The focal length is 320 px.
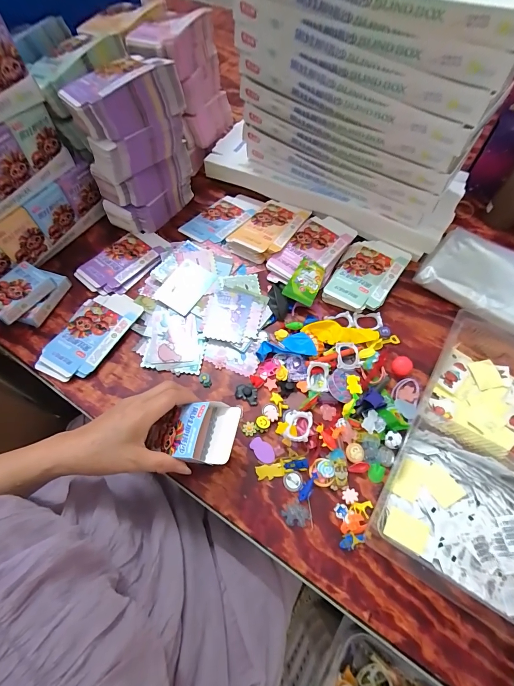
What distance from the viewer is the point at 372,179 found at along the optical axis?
0.50 metres

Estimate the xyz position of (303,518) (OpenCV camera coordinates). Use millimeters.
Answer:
(55, 209, 368)

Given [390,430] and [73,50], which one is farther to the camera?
[73,50]

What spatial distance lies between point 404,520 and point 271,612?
0.20m

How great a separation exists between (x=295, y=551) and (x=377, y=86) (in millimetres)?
558

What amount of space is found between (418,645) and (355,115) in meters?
0.62

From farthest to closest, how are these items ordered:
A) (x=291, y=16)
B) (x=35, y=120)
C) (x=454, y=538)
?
(x=35, y=120) > (x=291, y=16) > (x=454, y=538)

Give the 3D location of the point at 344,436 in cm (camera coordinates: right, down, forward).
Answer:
(11.3, 12.2, 40.9)

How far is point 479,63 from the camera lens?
33.5 centimetres

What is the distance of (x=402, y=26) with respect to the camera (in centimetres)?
34.6

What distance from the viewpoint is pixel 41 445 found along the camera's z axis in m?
0.33

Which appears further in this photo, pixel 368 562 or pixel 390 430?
pixel 390 430

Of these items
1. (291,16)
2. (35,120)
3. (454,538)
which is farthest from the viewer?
(35,120)

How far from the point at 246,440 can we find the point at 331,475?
0.11 meters

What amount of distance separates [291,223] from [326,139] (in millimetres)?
133

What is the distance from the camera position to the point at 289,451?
15.75 inches

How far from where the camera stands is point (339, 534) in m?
0.36

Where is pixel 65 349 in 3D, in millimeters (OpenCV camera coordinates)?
(-285, 11, 464)

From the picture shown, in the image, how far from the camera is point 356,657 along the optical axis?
0.53 meters

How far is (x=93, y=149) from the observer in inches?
18.72

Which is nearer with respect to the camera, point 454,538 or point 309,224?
point 454,538

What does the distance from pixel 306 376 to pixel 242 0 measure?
494 millimetres

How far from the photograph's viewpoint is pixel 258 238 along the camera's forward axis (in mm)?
554
